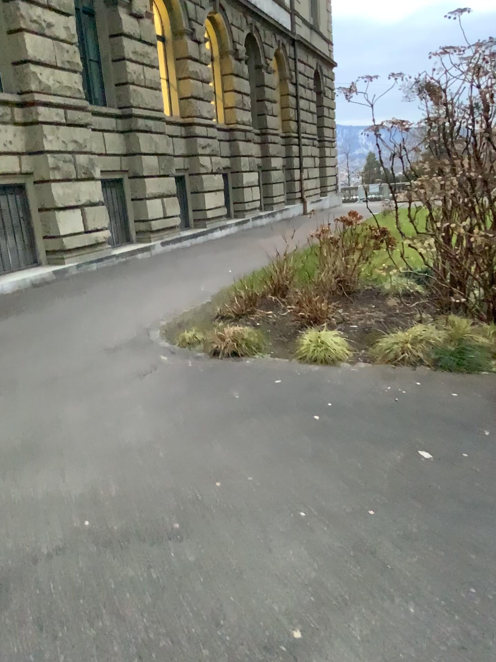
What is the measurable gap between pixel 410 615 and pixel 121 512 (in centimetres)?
141

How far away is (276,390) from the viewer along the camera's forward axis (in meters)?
4.11

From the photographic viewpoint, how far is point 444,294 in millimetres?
4633

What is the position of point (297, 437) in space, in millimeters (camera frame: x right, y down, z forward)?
(306, 691, 3354)

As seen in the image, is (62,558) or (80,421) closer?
(62,558)

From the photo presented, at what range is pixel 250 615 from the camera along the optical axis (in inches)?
79.5

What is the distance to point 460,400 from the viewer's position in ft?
12.2

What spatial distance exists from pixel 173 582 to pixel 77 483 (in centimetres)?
102

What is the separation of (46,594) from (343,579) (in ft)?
3.87

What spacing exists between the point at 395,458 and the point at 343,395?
3.07 feet

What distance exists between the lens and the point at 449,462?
2.94 meters

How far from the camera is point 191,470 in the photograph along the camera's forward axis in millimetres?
3045

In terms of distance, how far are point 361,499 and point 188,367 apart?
7.77ft

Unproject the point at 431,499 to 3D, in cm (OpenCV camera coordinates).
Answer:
(89, 84, 264)

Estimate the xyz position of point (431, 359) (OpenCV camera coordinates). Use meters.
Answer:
(1.47, 0.29, 4.39)

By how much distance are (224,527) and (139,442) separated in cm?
107

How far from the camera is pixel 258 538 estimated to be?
244 cm

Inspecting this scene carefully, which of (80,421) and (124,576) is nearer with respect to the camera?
(124,576)

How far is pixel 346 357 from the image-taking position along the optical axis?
4.63 meters

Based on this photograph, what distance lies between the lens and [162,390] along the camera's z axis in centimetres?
425
